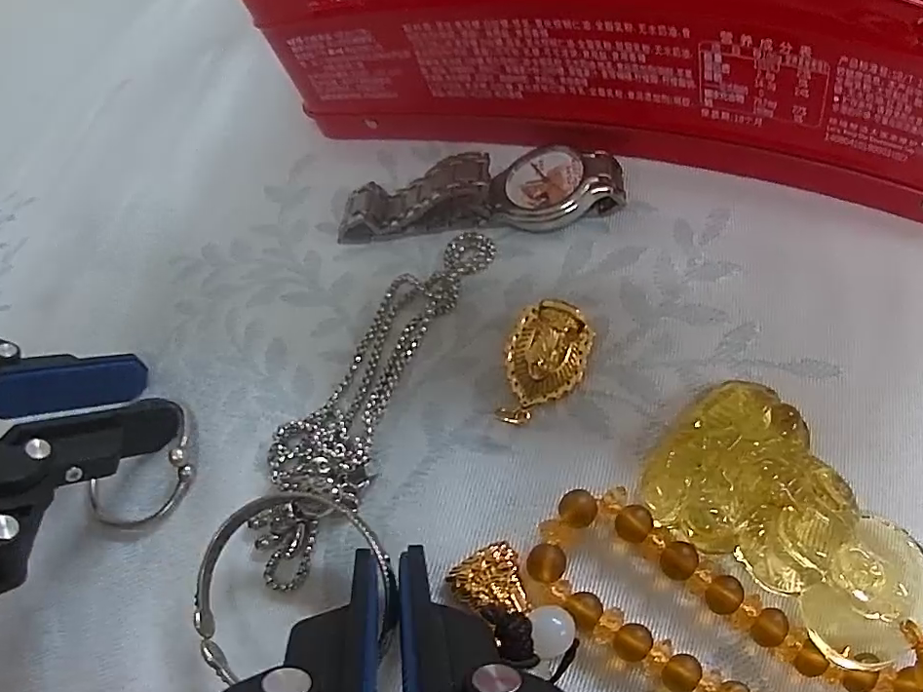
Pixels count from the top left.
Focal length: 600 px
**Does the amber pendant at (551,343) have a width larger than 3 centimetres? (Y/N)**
N

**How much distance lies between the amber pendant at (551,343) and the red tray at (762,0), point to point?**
9.9 centimetres

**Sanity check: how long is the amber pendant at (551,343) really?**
3.0 centimetres

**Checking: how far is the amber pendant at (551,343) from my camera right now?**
13.3 centimetres

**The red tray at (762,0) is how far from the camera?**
9.0 centimetres

